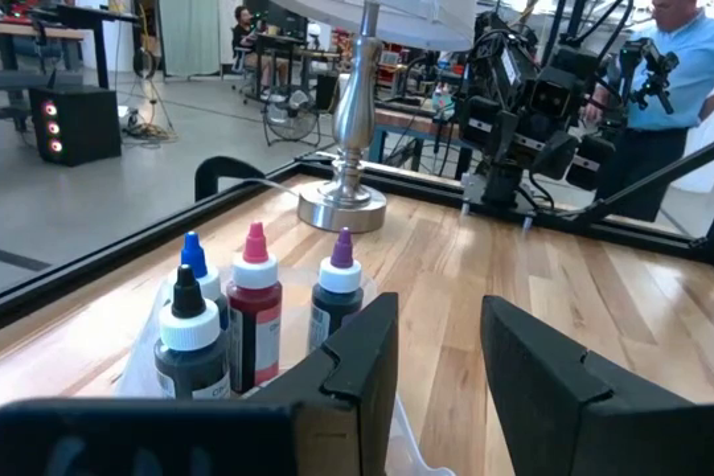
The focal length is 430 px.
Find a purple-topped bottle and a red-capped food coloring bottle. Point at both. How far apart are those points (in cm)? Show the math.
Purple-topped bottle: pixel (336, 291), depth ~ 27.4 cm
Red-capped food coloring bottle: pixel (254, 288), depth ~ 26.2 cm
Difference across the image ~ 4.8 cm
Depth difference = 27.4 - 26.2 = 1.2 cm
Total distance = sqrt(difference across the image**2 + depth difference**2) = sqrt(4.8**2 + 1.2**2) = 4.9 cm
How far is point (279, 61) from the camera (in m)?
4.793
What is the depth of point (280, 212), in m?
0.613
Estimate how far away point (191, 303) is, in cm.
21.3
